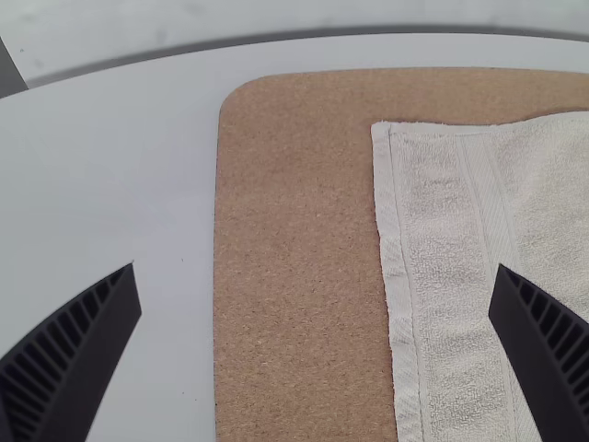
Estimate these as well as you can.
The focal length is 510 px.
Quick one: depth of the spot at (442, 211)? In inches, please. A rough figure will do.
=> 12 inches
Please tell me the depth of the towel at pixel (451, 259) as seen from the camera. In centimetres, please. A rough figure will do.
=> 30 centimetres
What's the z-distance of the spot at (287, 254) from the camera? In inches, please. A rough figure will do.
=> 12 inches
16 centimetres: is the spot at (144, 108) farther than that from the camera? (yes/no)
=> Yes
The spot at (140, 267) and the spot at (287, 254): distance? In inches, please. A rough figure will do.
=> 4 inches
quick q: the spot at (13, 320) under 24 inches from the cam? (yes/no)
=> Yes
